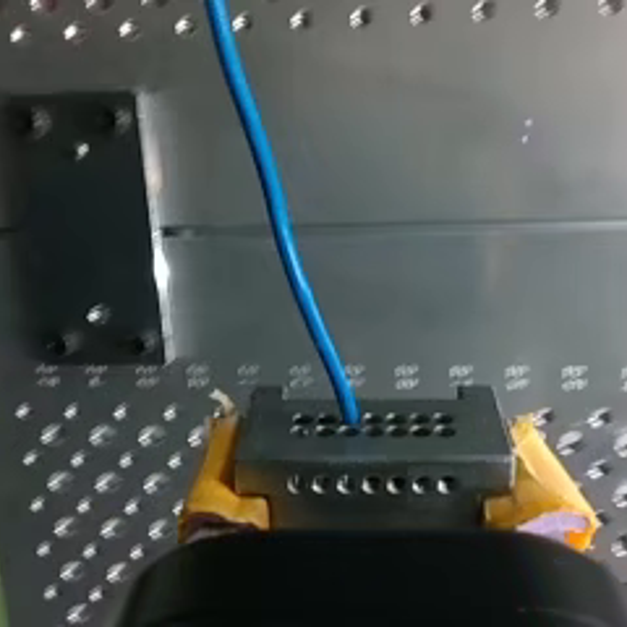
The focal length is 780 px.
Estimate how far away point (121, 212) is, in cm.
28.3
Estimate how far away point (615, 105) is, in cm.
25.8
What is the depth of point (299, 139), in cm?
27.3
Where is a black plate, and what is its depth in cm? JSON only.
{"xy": [87, 220], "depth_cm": 28.5}
